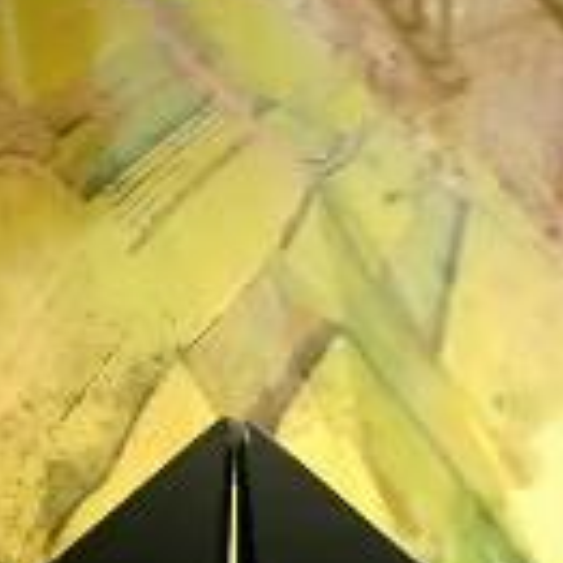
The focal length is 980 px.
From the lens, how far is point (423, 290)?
57.0 centimetres

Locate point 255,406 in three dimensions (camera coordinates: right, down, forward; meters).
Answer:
(-0.014, 0.067, 0.525)

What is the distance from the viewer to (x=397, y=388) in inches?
20.92

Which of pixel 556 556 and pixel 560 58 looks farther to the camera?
pixel 560 58

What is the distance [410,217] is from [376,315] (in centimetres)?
7.6

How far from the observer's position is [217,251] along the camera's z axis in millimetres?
586

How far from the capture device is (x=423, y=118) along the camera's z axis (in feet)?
2.135

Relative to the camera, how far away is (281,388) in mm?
531

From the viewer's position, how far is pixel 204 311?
0.561 metres

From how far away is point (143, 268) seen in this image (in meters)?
0.579

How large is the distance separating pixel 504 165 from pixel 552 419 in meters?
0.178

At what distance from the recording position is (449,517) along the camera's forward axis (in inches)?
19.14

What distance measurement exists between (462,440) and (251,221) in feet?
0.608

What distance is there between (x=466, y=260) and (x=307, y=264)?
92mm

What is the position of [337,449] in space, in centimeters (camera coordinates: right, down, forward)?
(2.9, 8.7, 51.0)

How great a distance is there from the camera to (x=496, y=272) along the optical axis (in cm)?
57.5

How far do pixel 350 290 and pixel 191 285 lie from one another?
9.2cm

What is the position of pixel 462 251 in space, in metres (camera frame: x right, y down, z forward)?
(0.105, -0.017, 0.585)

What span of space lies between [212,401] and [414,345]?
11.6 centimetres
